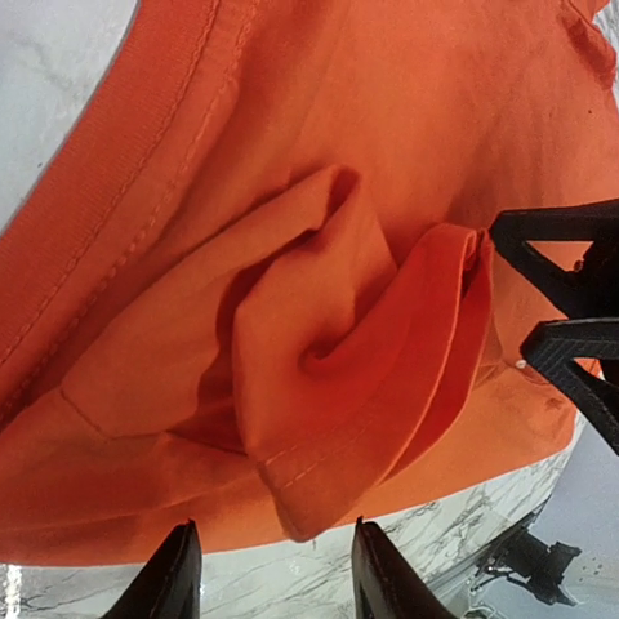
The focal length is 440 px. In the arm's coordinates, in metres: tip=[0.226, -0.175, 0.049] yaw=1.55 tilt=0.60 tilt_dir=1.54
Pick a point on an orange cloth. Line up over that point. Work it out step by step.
Orange cloth: pixel (228, 328)
Going straight down, the gripper lands at: (217, 476)
Gap right in the picture ≈ 0.007 m
Gap up in the picture ≈ 0.044 m
Picture right, in the arm's axes = (cos(yaw), sin(yaw)) = (cos(1.55), sin(1.55)) = (0.021, 1.000)
Picture up, in the arm's axes = (-sin(yaw), cos(yaw)) = (-1.000, 0.021)
Move = gap right × picture right + gap up × picture up = 0.007 × (0.021, 1.000) + 0.044 × (-1.000, 0.021) = (-0.044, 0.008) m
Target = tip + move = (0.226, -0.175) + (-0.044, 0.008) = (0.182, -0.167) m
Distance to move = √((-0.044)² + 0.008²) = 0.045 m
Lined up before moving (within 0.02 m)? 0.045 ≥ 0.02, so no
